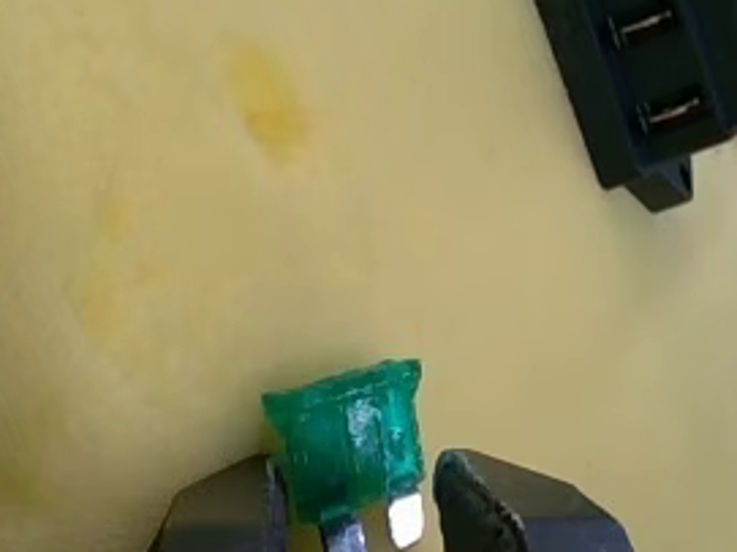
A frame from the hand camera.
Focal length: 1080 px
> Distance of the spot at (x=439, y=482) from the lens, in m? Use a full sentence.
The range from the camera to the spot at (x=439, y=482) is 0.101m.
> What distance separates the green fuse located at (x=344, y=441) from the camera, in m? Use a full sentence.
The photo places the green fuse located at (x=344, y=441) at a depth of 0.094m.
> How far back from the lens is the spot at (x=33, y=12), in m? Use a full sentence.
The range from the camera to the spot at (x=33, y=12) is 0.088m.
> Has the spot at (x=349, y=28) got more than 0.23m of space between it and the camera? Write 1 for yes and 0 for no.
0
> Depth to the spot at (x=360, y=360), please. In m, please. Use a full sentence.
The camera sees the spot at (x=360, y=360) at a depth of 0.113m.
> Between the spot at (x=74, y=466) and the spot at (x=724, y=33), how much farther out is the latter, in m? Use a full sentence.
Relative to the camera, the spot at (x=724, y=33) is deeper than the spot at (x=74, y=466) by 0.097m.
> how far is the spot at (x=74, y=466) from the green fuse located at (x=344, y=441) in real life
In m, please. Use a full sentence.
As the crow flies, the green fuse located at (x=344, y=441) to the spot at (x=74, y=466) is 0.025m.
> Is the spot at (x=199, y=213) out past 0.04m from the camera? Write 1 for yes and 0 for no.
1
